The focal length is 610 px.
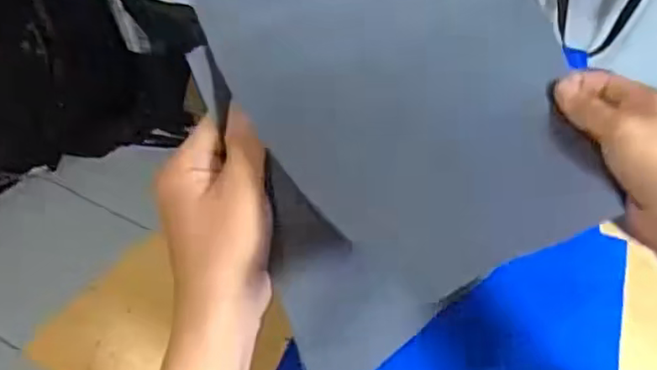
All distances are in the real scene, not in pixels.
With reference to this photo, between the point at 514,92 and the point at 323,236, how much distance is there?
15.5 cm

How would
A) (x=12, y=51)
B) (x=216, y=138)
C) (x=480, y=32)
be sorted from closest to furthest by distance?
1. (x=216, y=138)
2. (x=480, y=32)
3. (x=12, y=51)

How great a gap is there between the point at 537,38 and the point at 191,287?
0.848 feet

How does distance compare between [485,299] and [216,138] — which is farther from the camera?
[485,299]

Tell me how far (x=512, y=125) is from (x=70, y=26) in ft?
4.926

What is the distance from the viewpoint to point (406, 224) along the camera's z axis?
1.281ft

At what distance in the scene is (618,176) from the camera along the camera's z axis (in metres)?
0.342

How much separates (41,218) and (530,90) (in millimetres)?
1717

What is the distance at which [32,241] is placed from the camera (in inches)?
71.60

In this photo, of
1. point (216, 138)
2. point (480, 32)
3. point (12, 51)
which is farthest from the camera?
point (12, 51)

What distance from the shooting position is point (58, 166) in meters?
1.800

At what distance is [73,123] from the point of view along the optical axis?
5.766 feet

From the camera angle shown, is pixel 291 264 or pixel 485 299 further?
pixel 485 299

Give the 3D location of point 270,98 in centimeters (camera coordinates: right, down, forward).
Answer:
(-2.9, -4.5, 34.1)

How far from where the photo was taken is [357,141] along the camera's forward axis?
372 millimetres

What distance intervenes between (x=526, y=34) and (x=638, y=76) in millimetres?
1053

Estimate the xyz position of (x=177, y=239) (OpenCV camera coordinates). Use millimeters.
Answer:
(-77, 29, 325)

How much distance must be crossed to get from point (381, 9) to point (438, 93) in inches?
2.45

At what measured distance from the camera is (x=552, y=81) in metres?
0.389

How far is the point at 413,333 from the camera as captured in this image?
397 mm

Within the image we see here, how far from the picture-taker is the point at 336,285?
1.212ft

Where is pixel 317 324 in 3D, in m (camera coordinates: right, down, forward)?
(-0.005, 0.085, 0.363)
